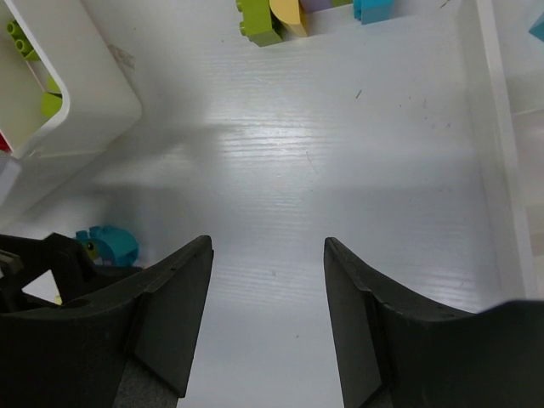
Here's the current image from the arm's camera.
Operator: Against the narrow tray located at (493, 153), is the lime-green brick located at (259, 20) down or up in the picture?
Robot: Up
Operator: The narrow tray located at (493, 153) stays where it is. Does the lime-green brick located at (259, 20) need to be moved left or right to reach it?
Robot: Right
Operator: Is rightward gripper motion going to take it away from the yellow brick located at (289, 13)?
Robot: No
Operator: In the frame, which way do you look from the narrow tray located at (493, 153) to find the yellow brick located at (289, 13): down or up?
Robot: Up
